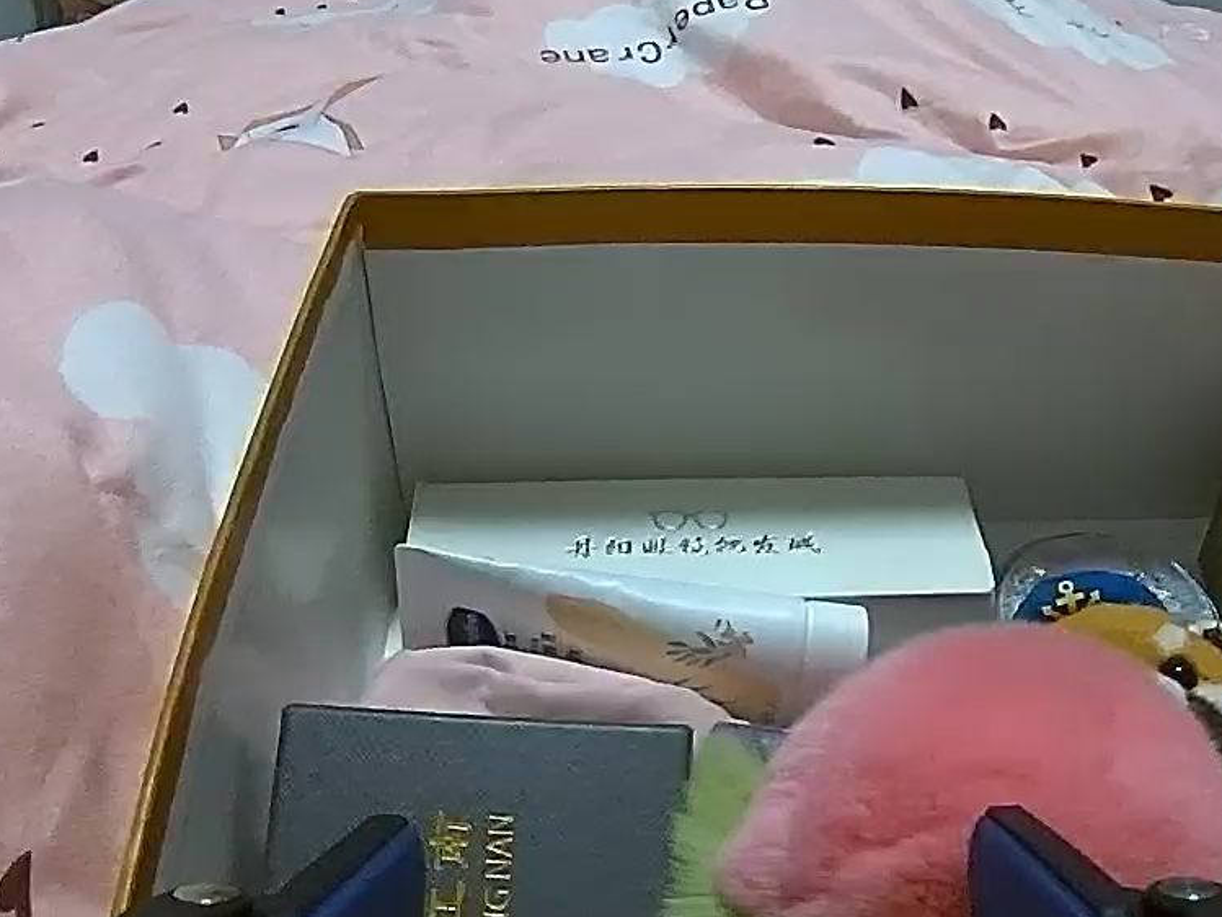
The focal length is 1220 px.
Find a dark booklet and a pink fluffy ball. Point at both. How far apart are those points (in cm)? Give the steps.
Dark booklet: pixel (490, 826), depth ≈ 20.3 cm
Pink fluffy ball: pixel (961, 779), depth ≈ 17.1 cm
Offset across the image ≈ 7.5 cm
Depth offset = 20.3 - 17.1 = 3.2 cm
Total distance = sqrt(offset across the image^2 + depth offset^2) = sqrt(7.5^2 + 3.2^2) = 8.2 cm
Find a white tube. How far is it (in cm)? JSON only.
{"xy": [635, 627], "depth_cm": 29.1}
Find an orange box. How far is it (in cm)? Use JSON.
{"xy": [863, 211], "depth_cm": 30.7}
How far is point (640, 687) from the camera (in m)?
0.283
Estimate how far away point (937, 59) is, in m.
0.775
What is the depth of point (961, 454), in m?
0.365
